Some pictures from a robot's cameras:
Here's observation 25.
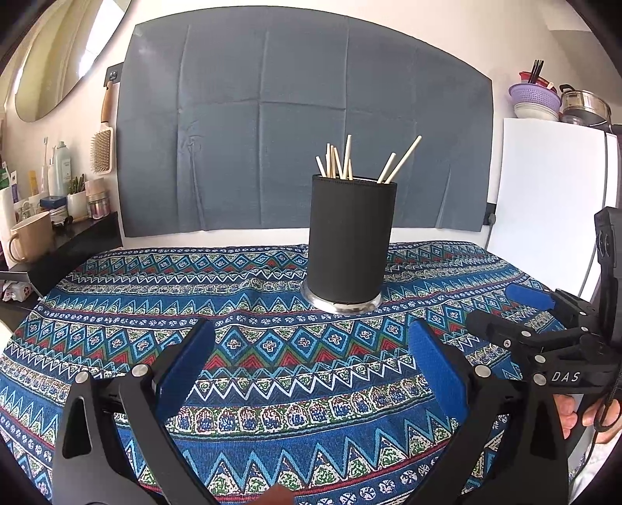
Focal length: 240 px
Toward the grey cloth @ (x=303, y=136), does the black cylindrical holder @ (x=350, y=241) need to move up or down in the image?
up
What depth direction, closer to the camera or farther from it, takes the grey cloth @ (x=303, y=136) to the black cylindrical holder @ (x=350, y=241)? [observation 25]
closer
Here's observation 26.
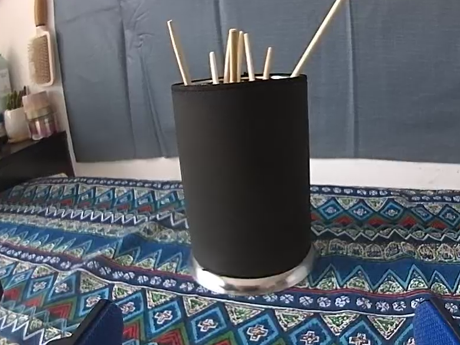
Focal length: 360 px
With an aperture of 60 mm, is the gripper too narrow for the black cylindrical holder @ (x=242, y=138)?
yes
